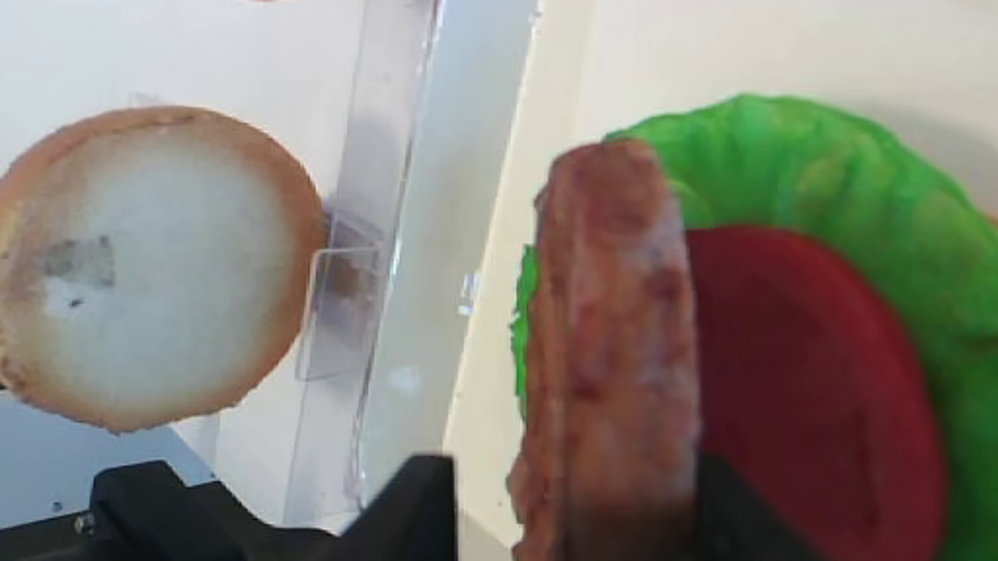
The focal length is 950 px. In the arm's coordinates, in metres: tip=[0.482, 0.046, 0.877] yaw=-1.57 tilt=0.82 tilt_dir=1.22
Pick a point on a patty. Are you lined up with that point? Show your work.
Patty: at (607, 452)
Spot straight below the gripper: (783, 445)
Gap right in the image ≈ 0.011 m, after correcting for the viewing angle (in raw pixels, the point is left of the landing spot)
Gap up in the image ≈ 0.012 m
Image right, in the arm's axes = (cos(yaw), sin(yaw)) = (cos(-1.57), sin(-1.57)) = (0.001, -1.000)
Image up, in the arm's axes = (-sin(yaw), cos(yaw)) = (1.000, 0.001)
Move = gap right × image right + gap up × image up = 0.011 × (0.001, -1.000) + 0.012 × (1.000, 0.001) = (0.012, -0.011) m
New position = tip + move = (0.482, 0.046) + (0.012, -0.011) = (0.494, 0.035) m
Length of the move = √(0.012² + (-0.011)²) = 0.016 m
Lined up (within 0.02 m)? 0.016 < 0.02, so yes
